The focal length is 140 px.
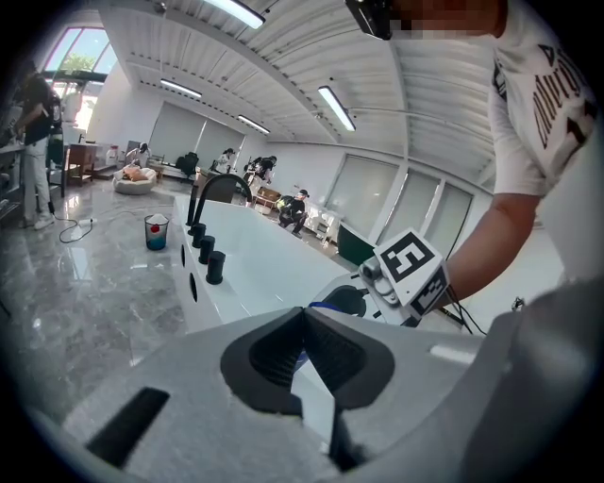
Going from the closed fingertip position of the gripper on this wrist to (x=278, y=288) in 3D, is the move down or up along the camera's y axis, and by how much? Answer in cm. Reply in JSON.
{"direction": "down", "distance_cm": 34.2}

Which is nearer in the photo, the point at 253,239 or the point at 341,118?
the point at 253,239

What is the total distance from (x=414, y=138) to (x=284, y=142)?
172.93 inches

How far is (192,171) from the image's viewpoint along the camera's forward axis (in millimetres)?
4114

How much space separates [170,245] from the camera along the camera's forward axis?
0.937 meters

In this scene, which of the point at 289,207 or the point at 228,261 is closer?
the point at 228,261

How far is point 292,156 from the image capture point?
4.695 metres

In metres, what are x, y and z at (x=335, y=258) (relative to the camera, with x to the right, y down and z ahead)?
(0.736, 0.463, 3.119)

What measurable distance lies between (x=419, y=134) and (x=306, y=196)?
2.790 metres

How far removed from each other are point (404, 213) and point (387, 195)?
622 millimetres

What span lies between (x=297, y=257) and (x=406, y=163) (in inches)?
146.77

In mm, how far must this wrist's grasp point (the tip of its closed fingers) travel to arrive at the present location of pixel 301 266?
907

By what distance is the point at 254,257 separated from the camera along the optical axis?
1.244 metres

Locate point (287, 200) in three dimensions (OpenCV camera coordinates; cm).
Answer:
(-33.0, -82.4, 301.7)

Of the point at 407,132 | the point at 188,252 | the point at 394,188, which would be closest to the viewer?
the point at 188,252

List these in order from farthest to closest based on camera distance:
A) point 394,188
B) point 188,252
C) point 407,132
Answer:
point 394,188 → point 407,132 → point 188,252

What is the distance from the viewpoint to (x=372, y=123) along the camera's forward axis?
2359mm

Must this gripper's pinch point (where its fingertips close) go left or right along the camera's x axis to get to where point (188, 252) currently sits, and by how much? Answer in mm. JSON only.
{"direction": "left", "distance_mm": 441}

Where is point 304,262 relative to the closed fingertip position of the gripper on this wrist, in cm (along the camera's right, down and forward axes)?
(0.4, 12.1, 89.1)

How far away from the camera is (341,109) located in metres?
1.958

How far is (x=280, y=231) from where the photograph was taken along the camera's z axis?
3.803ft

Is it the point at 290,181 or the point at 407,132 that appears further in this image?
the point at 290,181

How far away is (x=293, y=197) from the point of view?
9.903 feet

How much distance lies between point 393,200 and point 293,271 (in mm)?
3296

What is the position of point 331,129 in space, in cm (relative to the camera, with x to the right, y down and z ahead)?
(78.4, -293.3, 325.1)

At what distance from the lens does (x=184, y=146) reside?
3.568m

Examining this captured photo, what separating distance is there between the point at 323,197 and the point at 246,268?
11.450 ft
